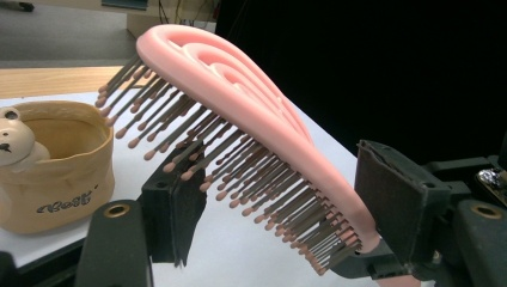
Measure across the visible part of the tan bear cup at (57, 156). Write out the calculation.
Actual size ≈ 9.7 cm
Edges: (57, 101), (57, 226)
Apparent size = 226 - 101 = 125 px
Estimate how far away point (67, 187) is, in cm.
18.1
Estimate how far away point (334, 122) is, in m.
1.224
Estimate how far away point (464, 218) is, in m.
0.060
